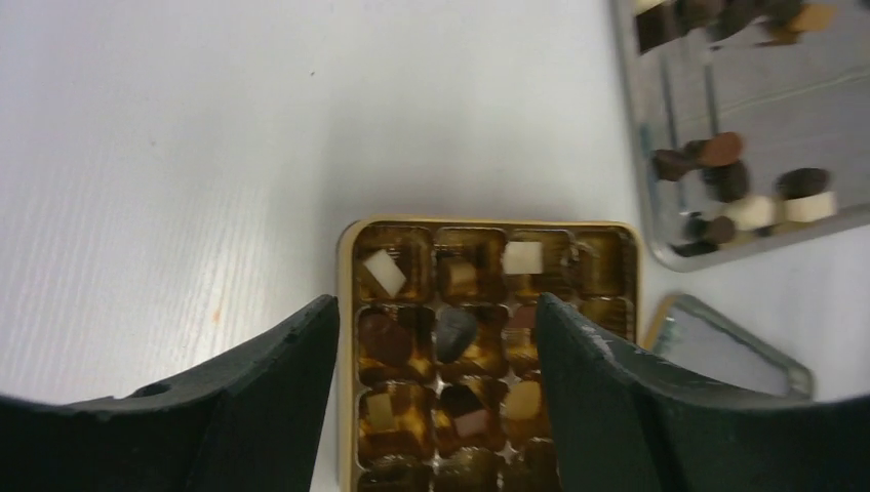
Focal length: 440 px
Out of the gold tin at pixel (442,250) and the silver tray at pixel (784,94), the one positioned farther from the gripper's fingertips is the silver tray.
The gripper lines up with the cream-white cube at pixel (523,253) by moving to the right.
the on-screen vertical direction for getting the silver tray at pixel (784,94) to the cream-white cube at pixel (523,253) is down
